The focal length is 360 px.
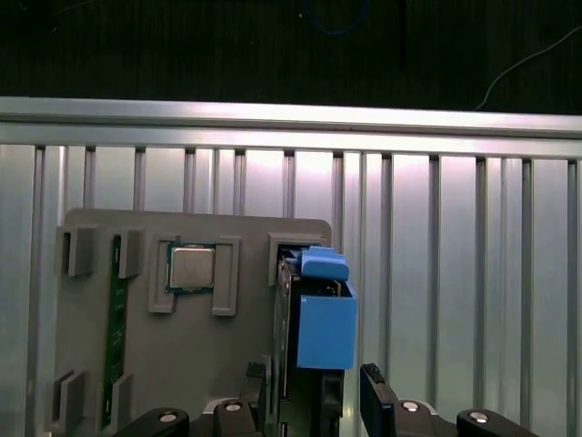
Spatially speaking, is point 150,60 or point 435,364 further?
point 150,60

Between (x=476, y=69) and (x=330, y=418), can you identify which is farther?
(x=476, y=69)

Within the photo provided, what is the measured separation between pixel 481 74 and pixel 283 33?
62.0 centimetres

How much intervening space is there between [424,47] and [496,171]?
961mm

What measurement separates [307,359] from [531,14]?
1.418 m

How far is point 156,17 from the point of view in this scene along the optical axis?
105.2 centimetres

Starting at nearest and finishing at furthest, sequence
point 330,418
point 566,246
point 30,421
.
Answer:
1. point 330,418
2. point 30,421
3. point 566,246

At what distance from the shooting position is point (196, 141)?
0.933 feet

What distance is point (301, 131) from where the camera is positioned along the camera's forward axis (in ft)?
0.948

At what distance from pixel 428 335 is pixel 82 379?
0.883 feet

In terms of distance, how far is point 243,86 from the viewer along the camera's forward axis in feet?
3.448

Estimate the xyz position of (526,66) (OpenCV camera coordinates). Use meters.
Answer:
(0.735, -0.484, 1.109)

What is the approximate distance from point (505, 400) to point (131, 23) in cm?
123.5

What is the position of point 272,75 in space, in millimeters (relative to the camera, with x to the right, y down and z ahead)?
(-56, -434, 1057)

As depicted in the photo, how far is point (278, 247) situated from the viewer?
10.39 inches

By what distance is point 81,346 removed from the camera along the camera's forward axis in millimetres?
270

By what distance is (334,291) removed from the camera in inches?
5.38

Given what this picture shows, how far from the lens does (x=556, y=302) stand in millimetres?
293

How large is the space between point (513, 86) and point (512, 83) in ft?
0.038

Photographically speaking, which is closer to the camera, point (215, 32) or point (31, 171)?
point (31, 171)

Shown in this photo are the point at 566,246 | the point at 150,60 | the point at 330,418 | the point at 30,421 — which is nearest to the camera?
the point at 330,418

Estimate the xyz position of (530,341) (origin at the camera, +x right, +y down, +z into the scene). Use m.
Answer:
(0.196, 0.098, 0.291)

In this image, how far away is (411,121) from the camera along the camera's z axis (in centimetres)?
29.1
